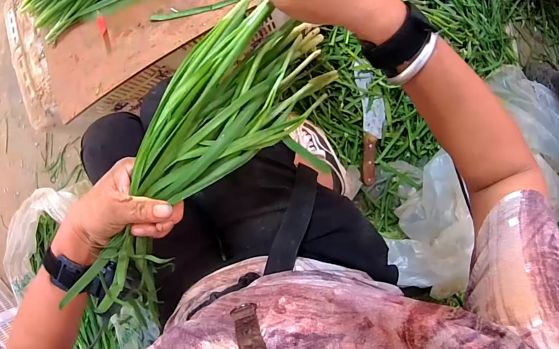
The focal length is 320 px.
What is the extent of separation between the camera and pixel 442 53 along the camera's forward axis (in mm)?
200

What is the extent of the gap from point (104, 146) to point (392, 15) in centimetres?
35.5

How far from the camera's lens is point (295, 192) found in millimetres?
393

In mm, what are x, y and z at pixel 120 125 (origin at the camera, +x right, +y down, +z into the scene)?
(-215, -67, 392)

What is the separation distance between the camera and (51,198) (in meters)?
0.550

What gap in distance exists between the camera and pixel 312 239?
372 mm

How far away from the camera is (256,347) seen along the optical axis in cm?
20.9

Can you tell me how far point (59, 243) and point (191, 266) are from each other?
242 mm

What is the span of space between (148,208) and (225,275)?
0.145 meters

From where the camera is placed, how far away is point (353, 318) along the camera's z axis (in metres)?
0.207

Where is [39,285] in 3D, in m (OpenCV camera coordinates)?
(-0.229, 0.111, 0.232)

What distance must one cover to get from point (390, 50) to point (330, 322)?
202 mm

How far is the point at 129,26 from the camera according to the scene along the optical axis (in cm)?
40.4

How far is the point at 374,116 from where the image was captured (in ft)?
2.258

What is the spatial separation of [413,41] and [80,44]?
48.3 centimetres

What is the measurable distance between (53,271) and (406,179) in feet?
2.363

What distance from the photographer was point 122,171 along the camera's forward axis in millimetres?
262

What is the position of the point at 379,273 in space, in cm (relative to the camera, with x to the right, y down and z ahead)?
(12.4, 12.0, 36.7)
